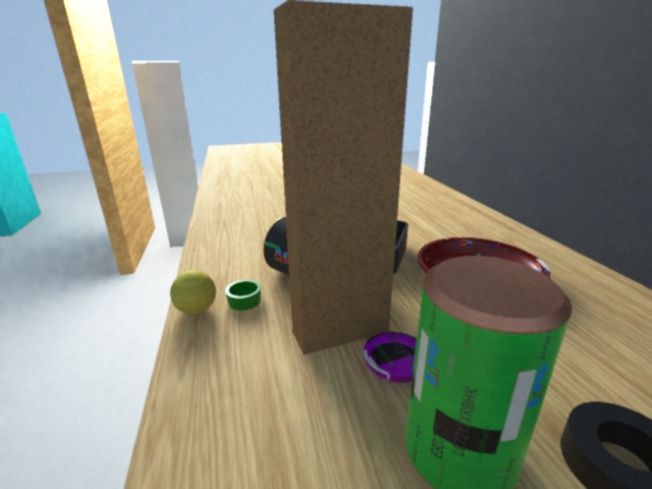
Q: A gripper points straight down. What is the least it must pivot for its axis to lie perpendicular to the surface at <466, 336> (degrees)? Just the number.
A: 90
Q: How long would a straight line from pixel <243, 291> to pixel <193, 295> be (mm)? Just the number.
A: 64
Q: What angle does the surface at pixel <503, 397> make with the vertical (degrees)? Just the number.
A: 0
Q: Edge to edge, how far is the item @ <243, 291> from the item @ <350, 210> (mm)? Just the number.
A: 58
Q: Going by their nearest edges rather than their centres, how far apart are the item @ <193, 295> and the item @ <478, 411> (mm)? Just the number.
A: 208
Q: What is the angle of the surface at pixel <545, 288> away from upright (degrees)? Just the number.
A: 90
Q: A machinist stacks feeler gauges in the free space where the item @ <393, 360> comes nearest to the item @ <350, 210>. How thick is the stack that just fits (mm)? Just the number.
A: 9
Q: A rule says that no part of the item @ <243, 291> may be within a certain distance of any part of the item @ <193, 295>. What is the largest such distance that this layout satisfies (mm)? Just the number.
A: 9
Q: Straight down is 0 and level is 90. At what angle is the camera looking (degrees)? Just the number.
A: 65
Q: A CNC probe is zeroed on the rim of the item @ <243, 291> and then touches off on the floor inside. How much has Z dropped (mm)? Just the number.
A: 12
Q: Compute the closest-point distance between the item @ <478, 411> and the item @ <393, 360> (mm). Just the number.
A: 24
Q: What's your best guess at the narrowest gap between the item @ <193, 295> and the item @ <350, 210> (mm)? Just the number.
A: 84
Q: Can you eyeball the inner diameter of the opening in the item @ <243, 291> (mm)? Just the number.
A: 29
